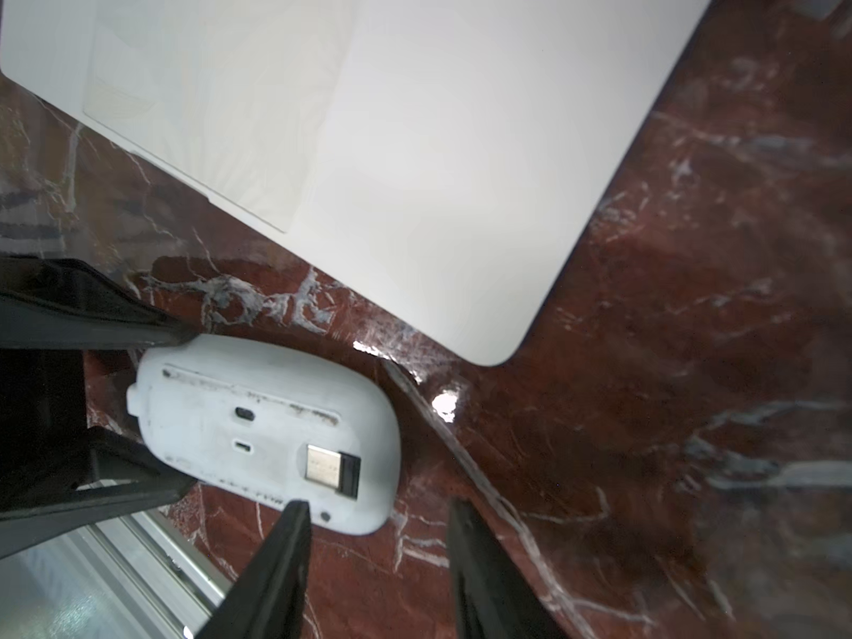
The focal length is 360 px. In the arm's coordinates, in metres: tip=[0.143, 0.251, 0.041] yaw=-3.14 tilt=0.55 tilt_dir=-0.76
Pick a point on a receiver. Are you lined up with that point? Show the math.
Receiver: at (332, 471)
Going straight down, the gripper lands at: (420, 459)
Offset right in the image ~ -0.022 m
Offset up in the image ~ 0.001 m
Image right, in the arm's axes = (cos(yaw), sin(yaw)) = (cos(-3.14), sin(-3.14)) = (-1.000, -0.002)
Image up, in the arm's axes = (-sin(yaw), cos(yaw)) = (0.002, -1.000)
Move = offset right * image right + offset up * image up = -0.022 * (-1.000, -0.002) + 0.001 * (0.002, -1.000) = (0.022, -0.001) m
Target = tip + move = (0.143, 0.251) + (0.022, -0.001) = (0.165, 0.250) m
Length of the move = sqrt(0.022**2 + (-0.001)**2) = 0.022 m
Lined up (within 0.02 m)? 0.022 >= 0.02, so no
